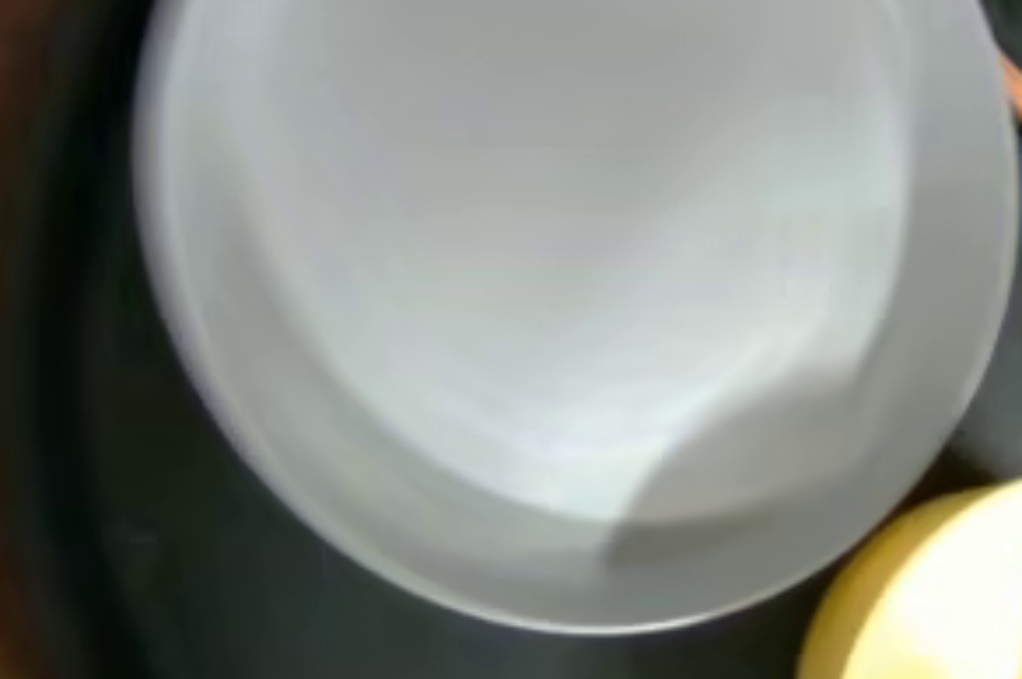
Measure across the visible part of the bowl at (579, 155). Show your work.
Physical span: about 18.7 cm
Edges: (145, 252), (1013, 252)
Apparent span = 1013 - 145 = 868 px
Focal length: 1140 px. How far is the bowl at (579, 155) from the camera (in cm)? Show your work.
Depth = focal length * physical span / apparent span = 1140 * 18.7 / 868 = 24.6 cm
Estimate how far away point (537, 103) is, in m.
0.25
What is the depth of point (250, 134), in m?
0.23
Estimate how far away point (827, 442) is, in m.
0.28
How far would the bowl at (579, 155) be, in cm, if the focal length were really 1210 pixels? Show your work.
Depth = focal length * physical span / apparent span = 1210 * 18.7 / 868 = 26.1 cm
